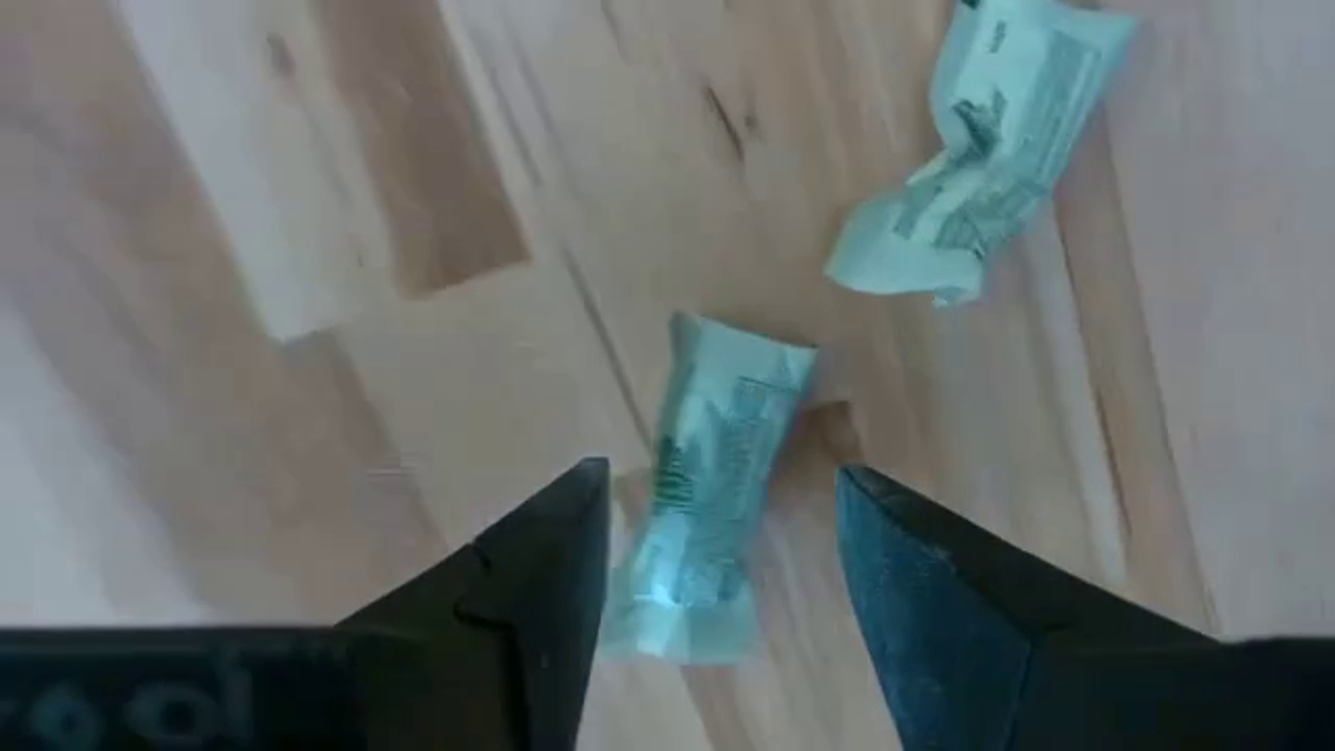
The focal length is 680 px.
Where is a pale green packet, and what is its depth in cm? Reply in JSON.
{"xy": [678, 616], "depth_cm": 12.2}
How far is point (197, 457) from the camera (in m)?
0.113
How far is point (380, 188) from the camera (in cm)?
10.8
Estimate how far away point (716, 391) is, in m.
0.117
